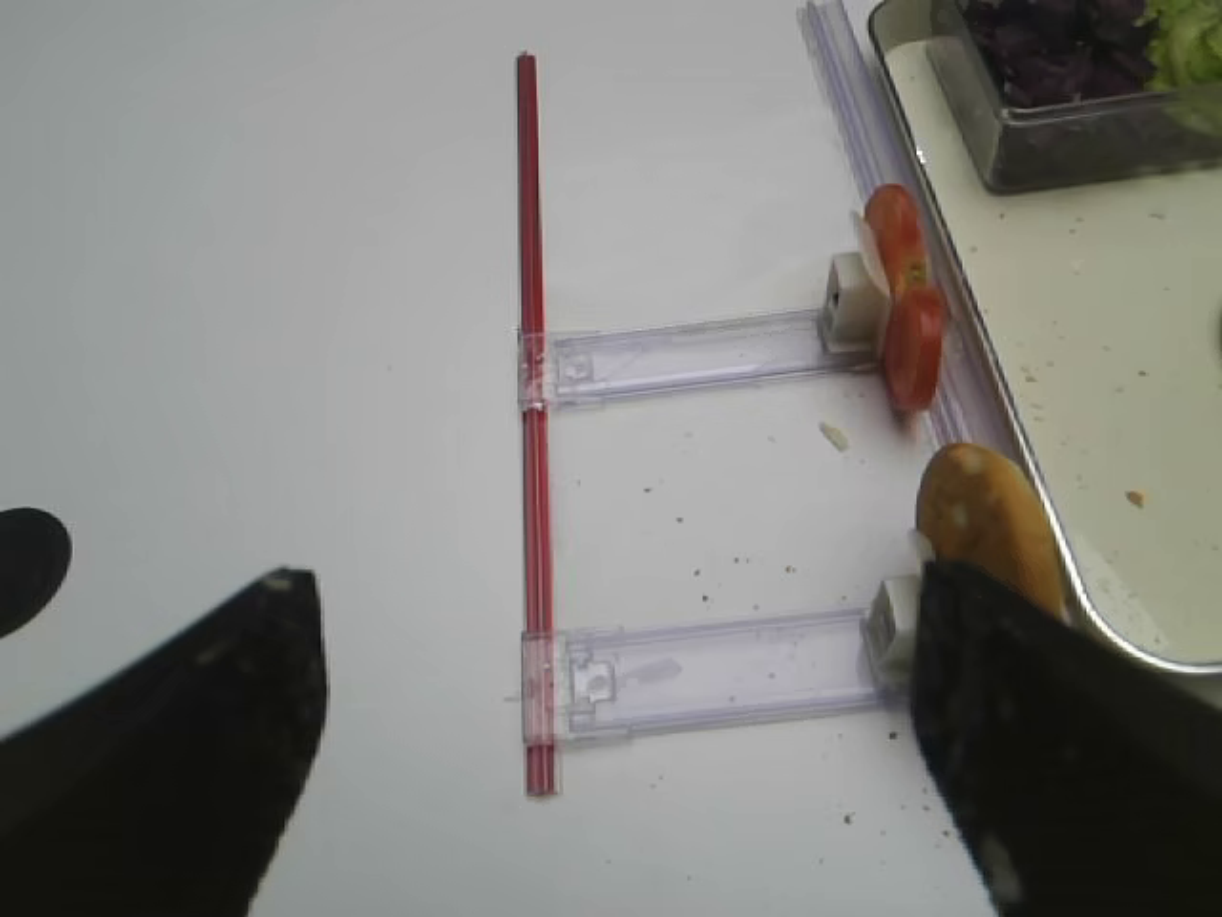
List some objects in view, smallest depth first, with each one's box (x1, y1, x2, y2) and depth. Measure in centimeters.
red rod: [517, 53, 558, 797], 31.8 cm
clear plastic rail: [523, 609, 884, 743], 33.2 cm
tomato slice: [882, 287, 945, 413], 33.9 cm
tomato slice: [863, 183, 930, 300], 36.3 cm
white plastic block: [823, 252, 888, 350], 36.7 cm
black oval object: [0, 508, 71, 636], 38.9 cm
white tray: [871, 0, 1222, 672], 39.6 cm
clear plastic rail: [519, 309, 876, 409], 40.9 cm
clear plastic container: [928, 0, 1222, 193], 41.7 cm
purple lettuce: [964, 0, 1153, 107], 43.9 cm

